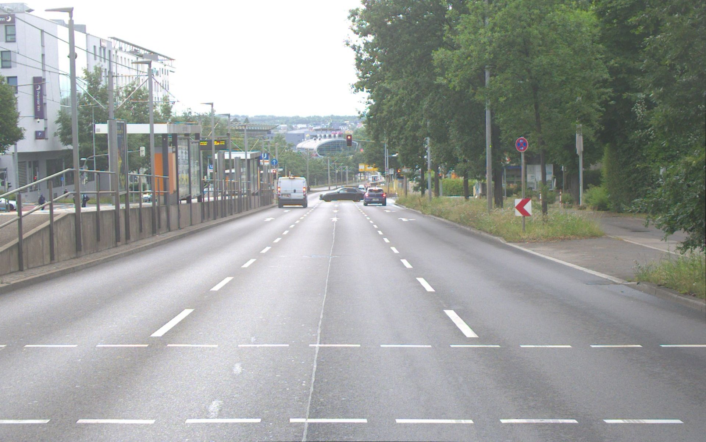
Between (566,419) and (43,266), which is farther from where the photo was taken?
(43,266)

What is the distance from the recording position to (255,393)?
9.63 meters

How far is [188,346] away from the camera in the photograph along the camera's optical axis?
12.5 metres

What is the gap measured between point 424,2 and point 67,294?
3201 centimetres

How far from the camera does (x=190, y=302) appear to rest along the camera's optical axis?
17.4 m

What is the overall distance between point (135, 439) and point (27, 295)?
10.7m

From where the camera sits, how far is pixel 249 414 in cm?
865

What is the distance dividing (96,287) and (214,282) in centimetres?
209

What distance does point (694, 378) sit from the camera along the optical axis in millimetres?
10636

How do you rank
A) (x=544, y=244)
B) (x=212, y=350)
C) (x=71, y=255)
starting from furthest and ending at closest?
1. (x=544, y=244)
2. (x=71, y=255)
3. (x=212, y=350)

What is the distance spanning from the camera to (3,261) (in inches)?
795

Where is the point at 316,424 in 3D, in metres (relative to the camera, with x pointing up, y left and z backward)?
(-1.37, 0.23, -8.39)

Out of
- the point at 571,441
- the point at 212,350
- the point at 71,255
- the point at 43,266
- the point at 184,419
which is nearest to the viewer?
the point at 571,441

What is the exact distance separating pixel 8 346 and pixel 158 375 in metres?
2.61

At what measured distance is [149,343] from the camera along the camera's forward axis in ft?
41.8

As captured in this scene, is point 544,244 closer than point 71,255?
No

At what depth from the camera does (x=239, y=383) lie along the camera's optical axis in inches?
395

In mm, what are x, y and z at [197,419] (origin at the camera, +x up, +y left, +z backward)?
(-1368, 1038, -8553)

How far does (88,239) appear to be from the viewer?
26.5 m

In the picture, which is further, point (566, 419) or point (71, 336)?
point (71, 336)

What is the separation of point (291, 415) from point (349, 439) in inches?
37.0

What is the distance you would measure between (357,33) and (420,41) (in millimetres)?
4575

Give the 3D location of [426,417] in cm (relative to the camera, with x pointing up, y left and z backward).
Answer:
(-136, -52, -860)
